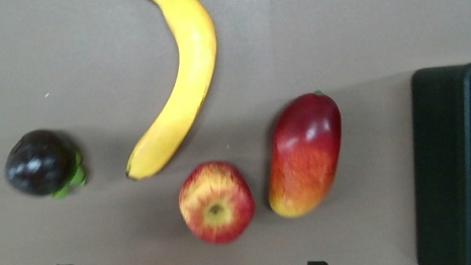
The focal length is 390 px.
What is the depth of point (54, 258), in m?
0.413
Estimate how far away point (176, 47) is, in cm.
38.1
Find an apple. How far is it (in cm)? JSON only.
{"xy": [216, 199], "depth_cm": 34.5}
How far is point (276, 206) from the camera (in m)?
0.373
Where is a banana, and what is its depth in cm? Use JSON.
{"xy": [189, 22], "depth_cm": 34.9}
